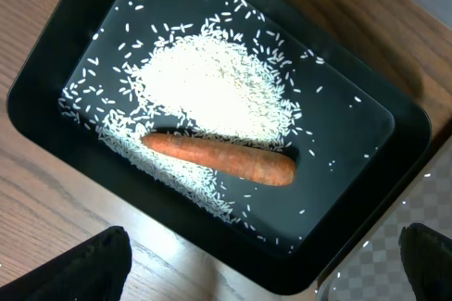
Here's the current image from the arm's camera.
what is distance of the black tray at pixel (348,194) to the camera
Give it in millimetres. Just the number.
266
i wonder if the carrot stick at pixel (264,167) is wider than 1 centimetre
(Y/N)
Y
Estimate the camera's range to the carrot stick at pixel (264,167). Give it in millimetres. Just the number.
241
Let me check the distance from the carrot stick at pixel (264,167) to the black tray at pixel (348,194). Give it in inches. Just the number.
3.3
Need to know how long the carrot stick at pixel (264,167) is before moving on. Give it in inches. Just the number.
5.1
